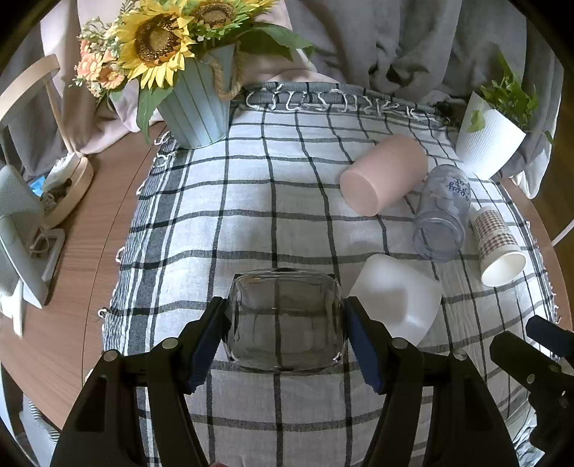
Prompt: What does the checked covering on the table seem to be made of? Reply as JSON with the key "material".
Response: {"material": "fabric"}

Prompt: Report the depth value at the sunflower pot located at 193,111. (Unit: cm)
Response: About 24.7 cm.

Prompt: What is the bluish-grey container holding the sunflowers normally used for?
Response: Holding and displaying flowers

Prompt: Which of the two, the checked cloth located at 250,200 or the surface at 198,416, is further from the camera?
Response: The checked cloth located at 250,200 is farther.

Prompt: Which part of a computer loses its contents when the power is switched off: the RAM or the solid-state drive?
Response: The RAM

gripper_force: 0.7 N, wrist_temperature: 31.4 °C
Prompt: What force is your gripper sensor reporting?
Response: Your gripper sensor is reporting a force of 0.7 N.

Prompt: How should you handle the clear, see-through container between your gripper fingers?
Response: Gently, with a light but steady grip

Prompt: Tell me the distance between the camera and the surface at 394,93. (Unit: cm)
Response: It's about 35.6 cm away.

